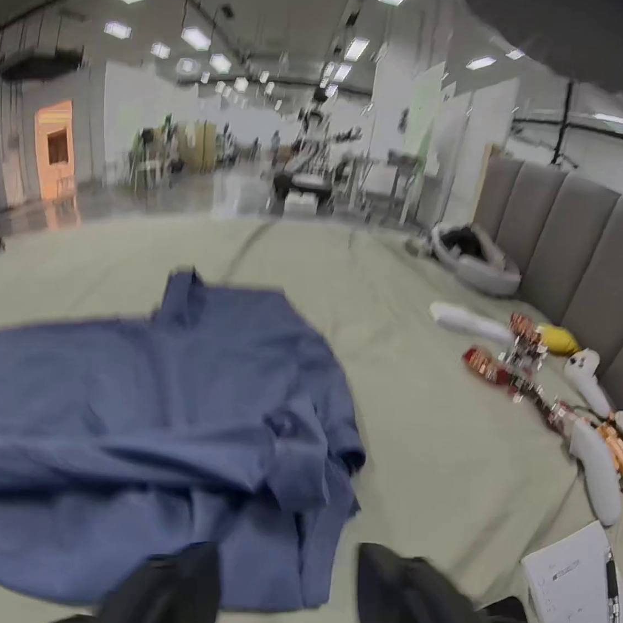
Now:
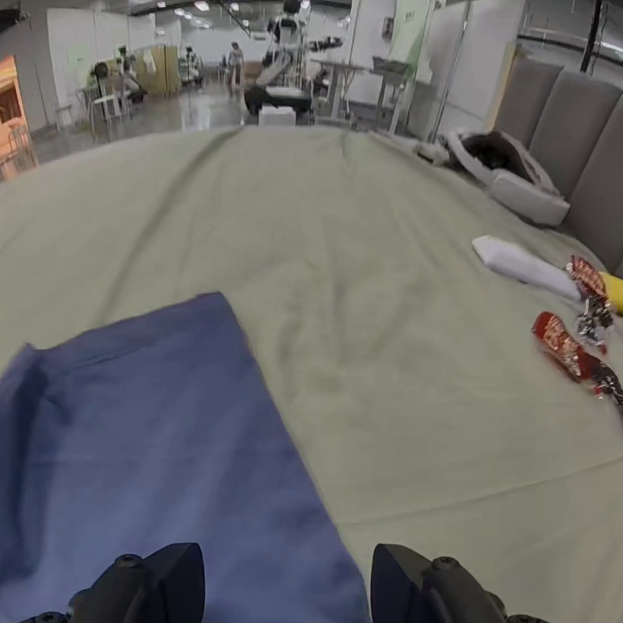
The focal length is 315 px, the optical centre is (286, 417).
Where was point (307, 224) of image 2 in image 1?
[318, 294]
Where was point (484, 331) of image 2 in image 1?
[423, 355]
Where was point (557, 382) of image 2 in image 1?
[479, 389]
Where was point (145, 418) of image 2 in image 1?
[225, 371]
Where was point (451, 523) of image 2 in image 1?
[389, 434]
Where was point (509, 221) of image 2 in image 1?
[466, 295]
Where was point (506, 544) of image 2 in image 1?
[428, 451]
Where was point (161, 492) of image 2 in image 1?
[233, 401]
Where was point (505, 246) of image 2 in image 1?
[453, 309]
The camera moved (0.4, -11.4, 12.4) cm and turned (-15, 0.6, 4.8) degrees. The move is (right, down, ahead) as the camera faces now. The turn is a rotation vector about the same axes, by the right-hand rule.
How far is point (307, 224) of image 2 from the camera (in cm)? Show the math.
Same point in image 1: (318, 294)
Lens distortion: too large to triangulate
Estimated depth ~ 24.8 cm
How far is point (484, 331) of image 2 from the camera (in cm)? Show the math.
Same point in image 1: (423, 355)
Lens distortion: too large to triangulate
Estimated depth ~ 20.0 cm
